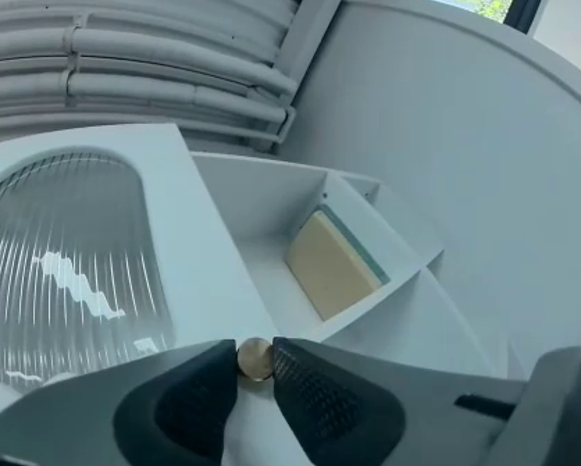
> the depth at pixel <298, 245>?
22.1in
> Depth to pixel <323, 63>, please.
43.5in
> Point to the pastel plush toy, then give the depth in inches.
This photo doesn't show any pastel plush toy.
